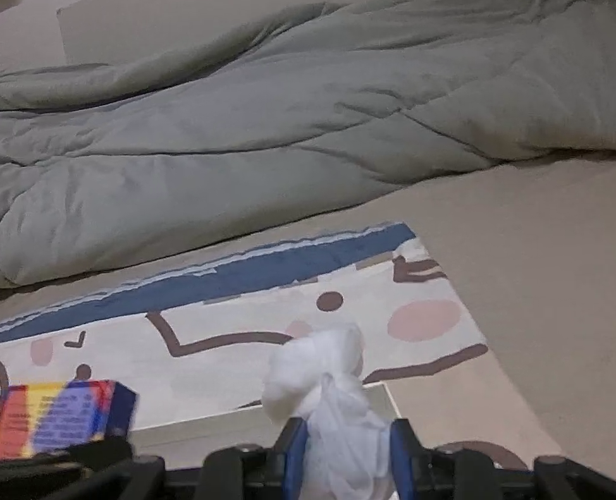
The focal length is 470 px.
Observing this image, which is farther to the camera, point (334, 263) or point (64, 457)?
point (334, 263)

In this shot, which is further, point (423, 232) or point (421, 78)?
point (421, 78)

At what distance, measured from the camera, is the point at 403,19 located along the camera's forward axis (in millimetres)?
834

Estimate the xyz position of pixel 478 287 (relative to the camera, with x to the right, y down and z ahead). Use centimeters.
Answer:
(16.9, 3.5, 44.9)

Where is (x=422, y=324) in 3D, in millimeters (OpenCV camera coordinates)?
(95, 61, 382)

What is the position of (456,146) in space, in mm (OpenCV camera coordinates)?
(214, -155, 658)

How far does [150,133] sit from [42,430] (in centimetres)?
54.6

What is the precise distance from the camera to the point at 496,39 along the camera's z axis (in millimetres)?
746

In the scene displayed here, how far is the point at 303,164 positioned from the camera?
628 millimetres

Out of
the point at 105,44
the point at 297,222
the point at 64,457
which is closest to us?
the point at 64,457

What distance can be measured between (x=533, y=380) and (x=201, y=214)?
1.457 feet

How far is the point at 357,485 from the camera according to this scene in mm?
118

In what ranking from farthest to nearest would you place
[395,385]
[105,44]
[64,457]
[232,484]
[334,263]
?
[105,44]
[334,263]
[395,385]
[64,457]
[232,484]

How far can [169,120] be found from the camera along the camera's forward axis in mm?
659

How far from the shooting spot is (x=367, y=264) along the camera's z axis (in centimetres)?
46.9

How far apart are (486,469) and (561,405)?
28.7 cm

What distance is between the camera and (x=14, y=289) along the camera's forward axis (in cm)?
63.9

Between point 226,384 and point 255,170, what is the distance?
324 millimetres

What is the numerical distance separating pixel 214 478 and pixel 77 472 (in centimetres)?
7.9

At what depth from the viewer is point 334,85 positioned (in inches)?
25.67

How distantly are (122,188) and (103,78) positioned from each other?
1.128 ft

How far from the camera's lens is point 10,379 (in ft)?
1.329

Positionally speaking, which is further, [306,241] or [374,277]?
[306,241]
